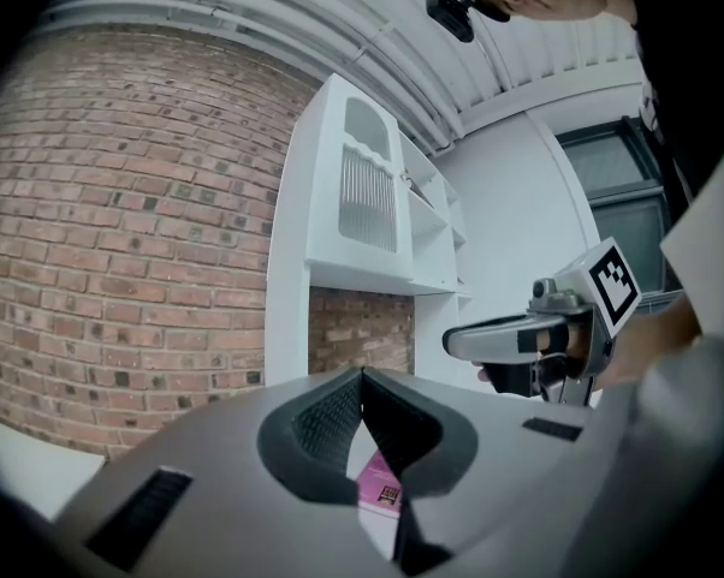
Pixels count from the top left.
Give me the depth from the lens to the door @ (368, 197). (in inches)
15.8 in
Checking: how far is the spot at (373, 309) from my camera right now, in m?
0.824 m
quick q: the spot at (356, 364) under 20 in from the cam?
no
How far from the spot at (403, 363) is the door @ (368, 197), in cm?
87.6 cm
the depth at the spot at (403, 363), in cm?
96.6 cm
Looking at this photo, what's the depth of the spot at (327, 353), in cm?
64.6 cm
